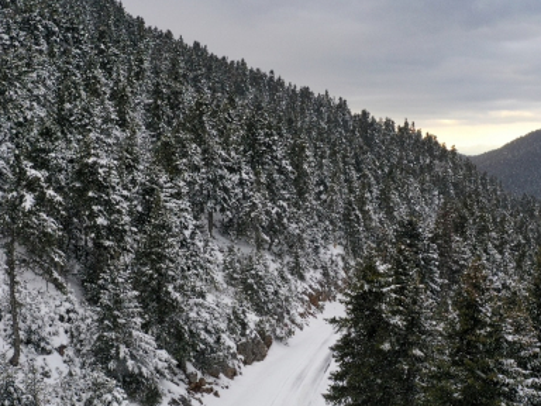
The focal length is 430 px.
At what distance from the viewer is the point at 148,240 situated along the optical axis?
26.4 meters

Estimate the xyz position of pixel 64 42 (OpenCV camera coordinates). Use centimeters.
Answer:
(-3273, -2539, 7378)

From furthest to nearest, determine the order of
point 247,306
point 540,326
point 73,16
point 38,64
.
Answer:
point 73,16
point 38,64
point 247,306
point 540,326

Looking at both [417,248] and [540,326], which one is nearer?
[540,326]

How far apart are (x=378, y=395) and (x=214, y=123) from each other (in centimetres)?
4475

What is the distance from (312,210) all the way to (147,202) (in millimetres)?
31850

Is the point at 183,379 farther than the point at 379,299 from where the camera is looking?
Yes

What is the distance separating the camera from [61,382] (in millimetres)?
20836

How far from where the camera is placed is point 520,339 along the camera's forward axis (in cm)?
1398

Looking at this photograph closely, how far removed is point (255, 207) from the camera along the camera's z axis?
49436 mm

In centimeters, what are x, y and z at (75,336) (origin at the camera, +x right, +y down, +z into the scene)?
(-1105, 765, 2512)

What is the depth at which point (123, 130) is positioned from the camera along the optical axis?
5157 cm

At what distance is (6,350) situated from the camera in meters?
21.2

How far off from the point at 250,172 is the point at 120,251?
2672 centimetres

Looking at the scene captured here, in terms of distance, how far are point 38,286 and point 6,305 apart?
4515 millimetres

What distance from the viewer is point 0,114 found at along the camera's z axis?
3567cm

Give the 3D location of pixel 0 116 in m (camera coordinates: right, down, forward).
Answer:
(-20.41, -6.49, 35.20)

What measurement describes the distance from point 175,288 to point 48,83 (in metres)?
36.1

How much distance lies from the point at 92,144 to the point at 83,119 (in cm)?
1194

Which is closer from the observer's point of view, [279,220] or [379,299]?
[379,299]

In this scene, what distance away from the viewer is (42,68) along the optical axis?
2058 inches

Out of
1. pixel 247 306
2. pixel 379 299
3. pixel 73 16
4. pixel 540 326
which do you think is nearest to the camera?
pixel 379 299

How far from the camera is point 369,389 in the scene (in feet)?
67.6
